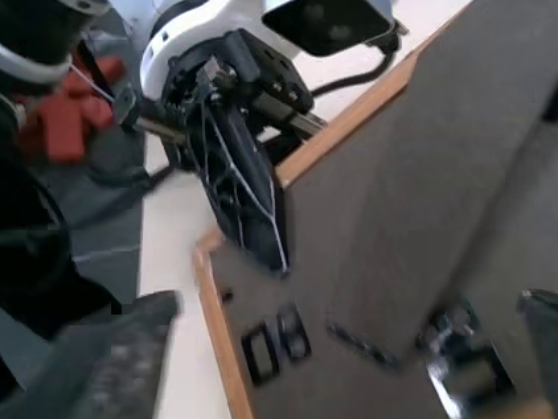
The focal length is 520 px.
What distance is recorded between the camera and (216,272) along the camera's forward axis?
0.707ft

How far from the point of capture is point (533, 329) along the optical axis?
94 millimetres

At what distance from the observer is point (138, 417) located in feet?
0.262

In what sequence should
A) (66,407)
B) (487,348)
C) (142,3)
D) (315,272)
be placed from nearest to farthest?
(66,407) → (487,348) → (315,272) → (142,3)

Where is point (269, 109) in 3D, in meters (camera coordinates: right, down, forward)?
(-0.004, -0.043, 0.232)

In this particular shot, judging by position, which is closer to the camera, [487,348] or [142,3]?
[487,348]

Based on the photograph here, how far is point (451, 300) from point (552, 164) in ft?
0.143

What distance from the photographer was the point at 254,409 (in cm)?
18.7

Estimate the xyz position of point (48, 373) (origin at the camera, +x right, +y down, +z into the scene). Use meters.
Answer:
(-0.030, 0.022, 0.069)

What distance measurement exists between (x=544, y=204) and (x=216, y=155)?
0.129 m

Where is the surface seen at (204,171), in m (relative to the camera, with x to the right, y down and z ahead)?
(-0.031, -0.015, 0.221)

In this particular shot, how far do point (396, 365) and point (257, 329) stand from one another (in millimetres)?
64

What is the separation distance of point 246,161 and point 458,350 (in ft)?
0.365

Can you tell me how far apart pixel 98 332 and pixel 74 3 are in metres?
0.244

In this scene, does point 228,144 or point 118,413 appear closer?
point 118,413

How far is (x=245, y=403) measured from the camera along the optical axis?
0.191 meters

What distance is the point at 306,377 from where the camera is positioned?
0.567 feet

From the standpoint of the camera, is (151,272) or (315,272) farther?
(151,272)

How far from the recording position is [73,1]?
0.274 meters

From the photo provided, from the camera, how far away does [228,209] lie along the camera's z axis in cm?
21.5

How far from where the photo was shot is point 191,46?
230 mm

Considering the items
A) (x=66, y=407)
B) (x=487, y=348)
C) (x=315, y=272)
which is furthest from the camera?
(x=315, y=272)

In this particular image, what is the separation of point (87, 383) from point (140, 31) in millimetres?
229
